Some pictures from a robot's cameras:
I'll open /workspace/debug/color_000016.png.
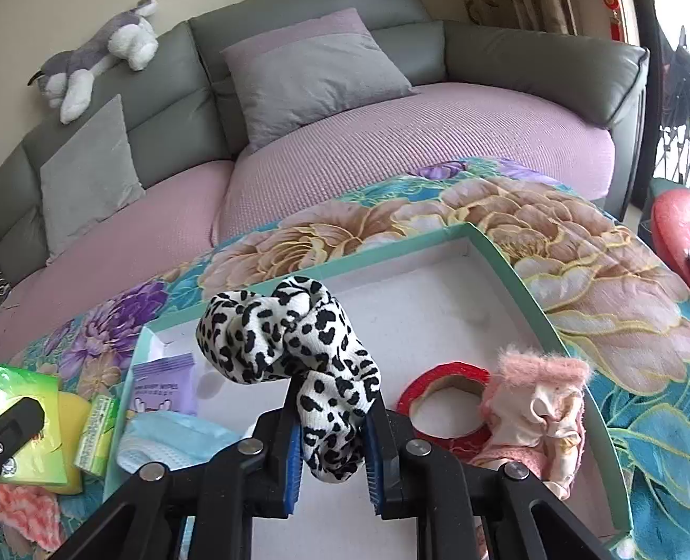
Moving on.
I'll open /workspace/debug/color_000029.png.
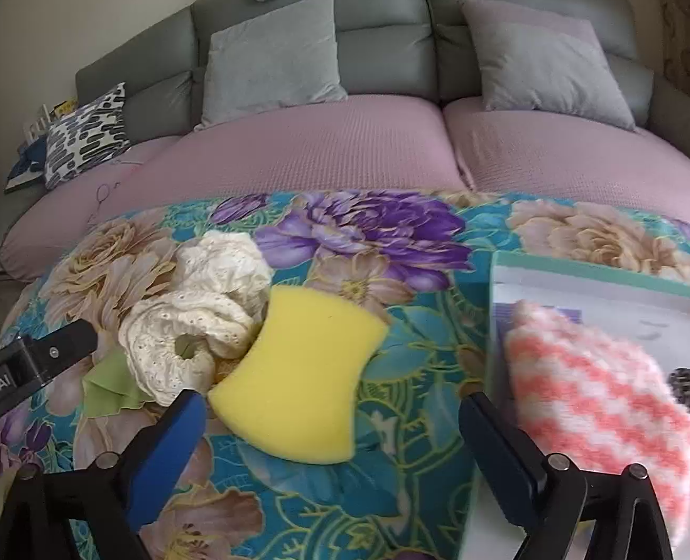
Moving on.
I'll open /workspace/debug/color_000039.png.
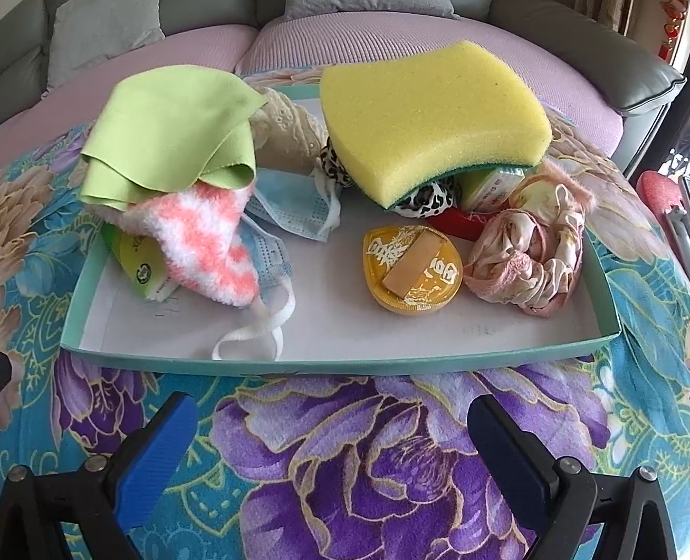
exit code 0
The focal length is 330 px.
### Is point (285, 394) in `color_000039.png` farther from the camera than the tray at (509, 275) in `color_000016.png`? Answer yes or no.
No.

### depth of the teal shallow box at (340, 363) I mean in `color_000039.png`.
12.1 cm.

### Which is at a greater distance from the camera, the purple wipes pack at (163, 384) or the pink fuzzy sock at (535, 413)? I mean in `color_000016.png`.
The purple wipes pack.

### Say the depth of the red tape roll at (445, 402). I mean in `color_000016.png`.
16.9 cm.

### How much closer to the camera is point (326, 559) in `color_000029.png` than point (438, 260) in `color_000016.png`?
12.8 cm.

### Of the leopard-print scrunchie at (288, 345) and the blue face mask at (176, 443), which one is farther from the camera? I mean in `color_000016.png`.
The blue face mask.

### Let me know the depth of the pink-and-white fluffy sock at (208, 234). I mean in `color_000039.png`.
11.9 cm.

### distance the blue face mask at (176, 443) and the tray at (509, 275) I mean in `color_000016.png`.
22.2 cm.

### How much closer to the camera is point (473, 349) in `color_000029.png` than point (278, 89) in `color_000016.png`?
44.7 cm.

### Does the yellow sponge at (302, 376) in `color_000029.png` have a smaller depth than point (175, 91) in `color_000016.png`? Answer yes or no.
Yes.

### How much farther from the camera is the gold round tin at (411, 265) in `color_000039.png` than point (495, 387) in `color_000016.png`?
2.6 cm.

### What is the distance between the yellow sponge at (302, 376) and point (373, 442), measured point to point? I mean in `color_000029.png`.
5.6 cm.

